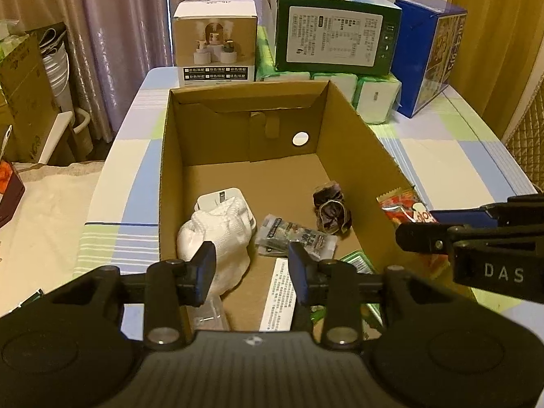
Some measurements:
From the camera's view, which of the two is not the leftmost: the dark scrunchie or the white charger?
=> the dark scrunchie
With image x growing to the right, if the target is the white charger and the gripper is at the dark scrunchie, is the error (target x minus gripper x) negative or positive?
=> negative
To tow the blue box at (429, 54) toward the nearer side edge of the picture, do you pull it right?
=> yes
